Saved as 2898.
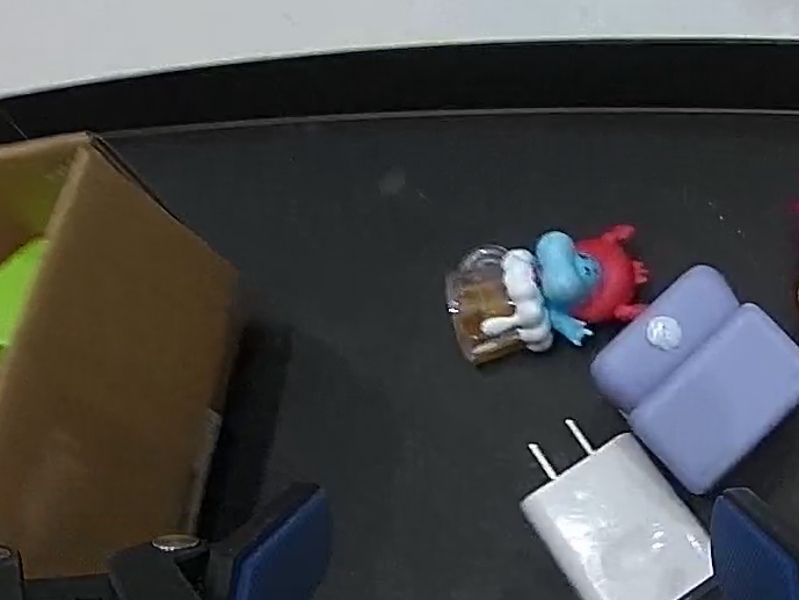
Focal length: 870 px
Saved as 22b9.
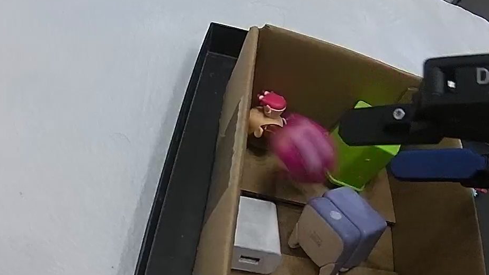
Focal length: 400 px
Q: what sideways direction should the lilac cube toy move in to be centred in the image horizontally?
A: left
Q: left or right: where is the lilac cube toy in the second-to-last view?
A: right
